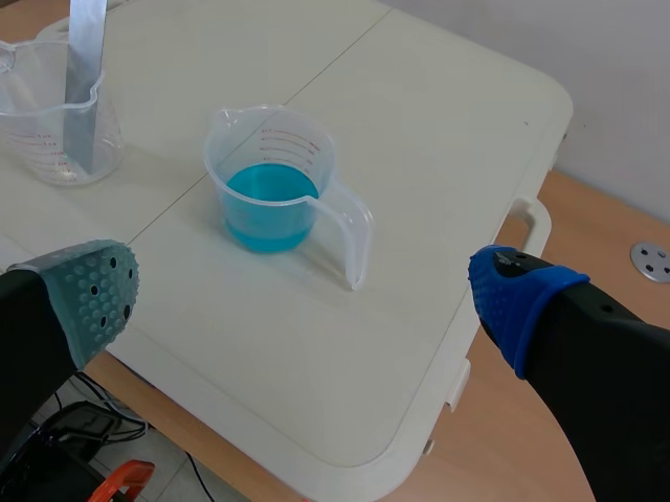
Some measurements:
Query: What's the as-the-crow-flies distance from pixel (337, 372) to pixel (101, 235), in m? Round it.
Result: approx 0.22 m
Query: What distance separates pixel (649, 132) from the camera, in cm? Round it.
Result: It's 63 cm away.
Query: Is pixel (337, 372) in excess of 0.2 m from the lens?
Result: Yes.
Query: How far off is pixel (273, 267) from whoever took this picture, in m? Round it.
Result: It's roughly 0.33 m from the lens.
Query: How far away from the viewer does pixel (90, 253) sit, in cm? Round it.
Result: About 9 cm.
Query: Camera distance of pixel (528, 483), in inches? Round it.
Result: Pixel (528, 483) sits about 17 in away.
